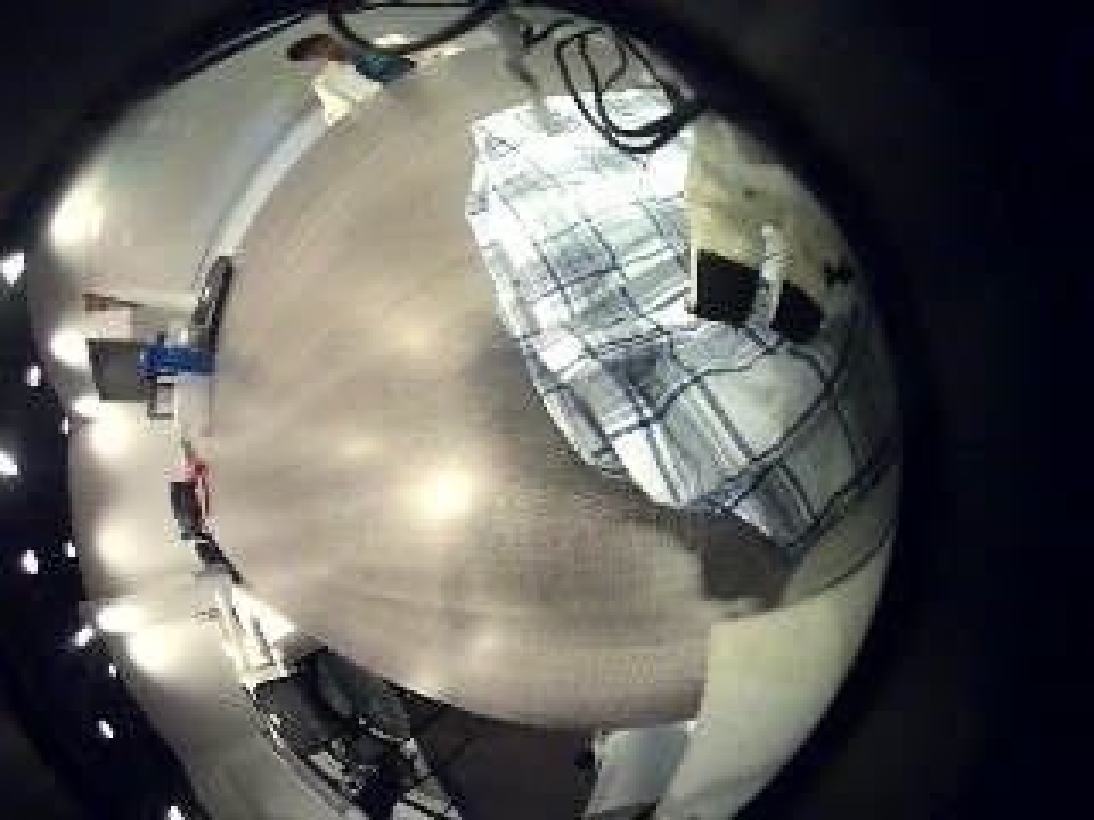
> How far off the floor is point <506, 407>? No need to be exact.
0 millimetres
